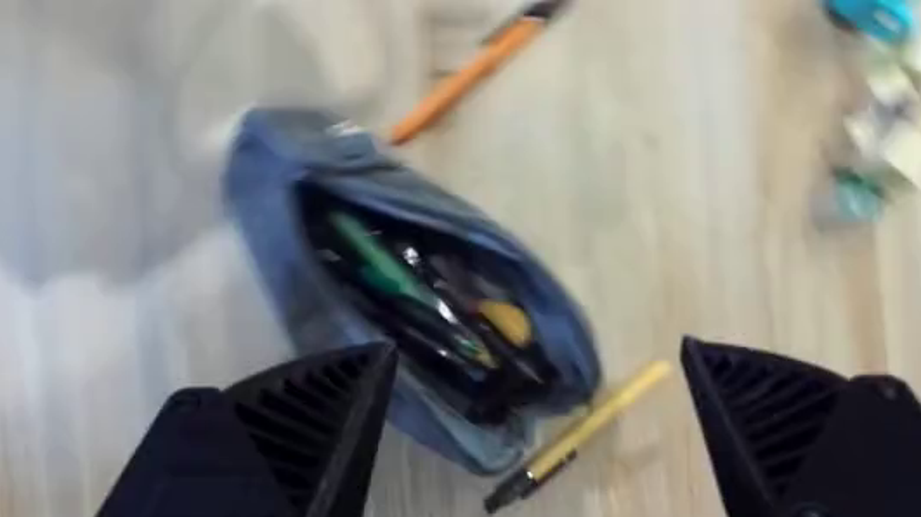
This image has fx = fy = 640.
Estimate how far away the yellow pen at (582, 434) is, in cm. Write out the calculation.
Actual size ~ 14.6 cm
Endpoints: (487, 512), (669, 364)
Size in the image = sqrt((669 - 487)**2 + (512 - 364)**2) = 235 px
Distance = focal length * actual size / size in the image = 640 * 14.6 / 235 = 39.8 cm
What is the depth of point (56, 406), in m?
0.33
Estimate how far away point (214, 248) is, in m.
0.35
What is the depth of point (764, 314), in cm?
43.4
